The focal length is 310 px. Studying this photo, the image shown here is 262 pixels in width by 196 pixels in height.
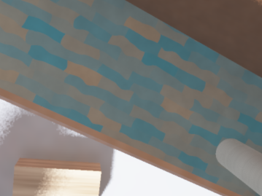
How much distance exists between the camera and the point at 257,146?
956mm

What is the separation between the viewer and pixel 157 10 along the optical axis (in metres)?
0.774

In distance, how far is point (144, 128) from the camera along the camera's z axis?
89.6 cm

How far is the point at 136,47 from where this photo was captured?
86.2 centimetres

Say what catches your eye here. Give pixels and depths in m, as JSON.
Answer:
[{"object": "block", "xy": [55, 187], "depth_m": 0.225}]

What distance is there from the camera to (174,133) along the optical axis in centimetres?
91.1

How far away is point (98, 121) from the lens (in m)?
0.874

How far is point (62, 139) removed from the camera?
0.240 m

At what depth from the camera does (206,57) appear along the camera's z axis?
2.934 feet
